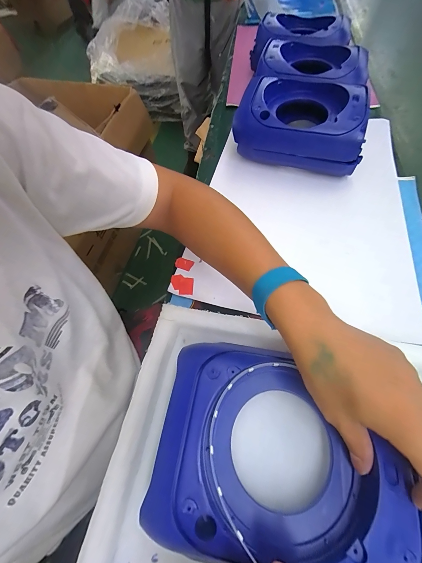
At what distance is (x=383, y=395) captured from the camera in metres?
0.174

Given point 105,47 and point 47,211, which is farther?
point 105,47

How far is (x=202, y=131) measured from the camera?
963 millimetres

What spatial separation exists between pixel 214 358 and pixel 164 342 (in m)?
0.069

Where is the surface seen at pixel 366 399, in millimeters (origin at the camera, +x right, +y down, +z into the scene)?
(112, 83, 179)

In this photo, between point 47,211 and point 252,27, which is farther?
point 252,27

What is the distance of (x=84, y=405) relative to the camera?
0.342 metres

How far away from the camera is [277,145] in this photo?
0.417m

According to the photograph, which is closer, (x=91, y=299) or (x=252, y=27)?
(x=91, y=299)

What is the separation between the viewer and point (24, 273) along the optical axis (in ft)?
0.813

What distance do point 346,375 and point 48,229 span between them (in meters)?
0.303

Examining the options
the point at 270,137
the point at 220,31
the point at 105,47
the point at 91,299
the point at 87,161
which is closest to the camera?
the point at 87,161

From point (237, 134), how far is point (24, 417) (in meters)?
0.485

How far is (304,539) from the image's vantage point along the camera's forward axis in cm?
21.7

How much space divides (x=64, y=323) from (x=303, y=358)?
0.261 m

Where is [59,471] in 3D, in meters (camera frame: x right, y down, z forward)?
(-0.161, 0.203, 0.299)

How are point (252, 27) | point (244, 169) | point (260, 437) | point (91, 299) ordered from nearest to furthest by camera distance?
point (260, 437), point (91, 299), point (244, 169), point (252, 27)

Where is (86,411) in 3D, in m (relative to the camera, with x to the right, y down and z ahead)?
(-0.154, 0.161, 0.340)

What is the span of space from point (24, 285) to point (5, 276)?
23 mm

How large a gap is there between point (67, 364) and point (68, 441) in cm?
8.4

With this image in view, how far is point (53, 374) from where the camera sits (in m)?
0.304

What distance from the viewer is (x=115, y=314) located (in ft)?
1.378

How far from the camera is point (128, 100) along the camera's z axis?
119.8 cm
